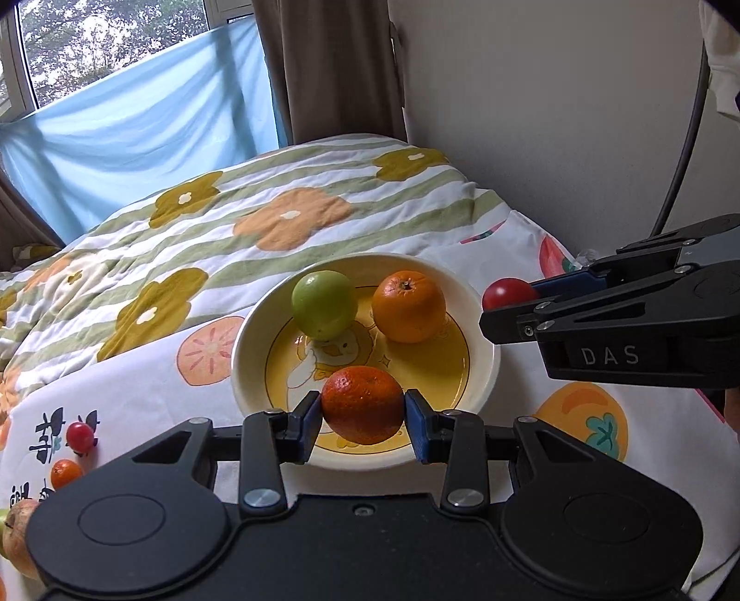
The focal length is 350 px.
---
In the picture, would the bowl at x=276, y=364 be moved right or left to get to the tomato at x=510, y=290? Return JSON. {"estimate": "right"}
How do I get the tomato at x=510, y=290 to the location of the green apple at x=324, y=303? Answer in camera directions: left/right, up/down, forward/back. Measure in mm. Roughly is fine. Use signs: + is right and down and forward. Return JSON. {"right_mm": -102, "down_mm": 2, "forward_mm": 94}
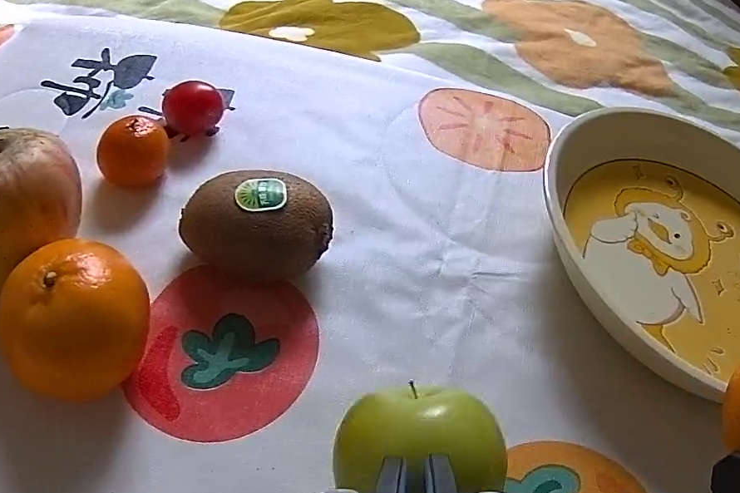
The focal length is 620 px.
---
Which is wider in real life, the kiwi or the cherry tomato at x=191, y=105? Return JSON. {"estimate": "kiwi"}
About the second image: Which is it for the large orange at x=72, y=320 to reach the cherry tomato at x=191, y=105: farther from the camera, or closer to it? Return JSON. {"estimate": "farther"}
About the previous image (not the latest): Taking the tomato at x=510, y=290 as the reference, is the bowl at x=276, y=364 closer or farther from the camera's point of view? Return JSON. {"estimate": "farther"}
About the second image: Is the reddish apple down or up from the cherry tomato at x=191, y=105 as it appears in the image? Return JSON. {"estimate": "down"}
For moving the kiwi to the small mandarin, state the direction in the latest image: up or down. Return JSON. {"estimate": "up"}
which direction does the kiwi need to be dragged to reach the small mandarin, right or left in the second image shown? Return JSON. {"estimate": "left"}
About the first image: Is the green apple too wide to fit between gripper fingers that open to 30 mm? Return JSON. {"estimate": true}
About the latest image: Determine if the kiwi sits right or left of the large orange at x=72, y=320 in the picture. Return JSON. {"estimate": "right"}
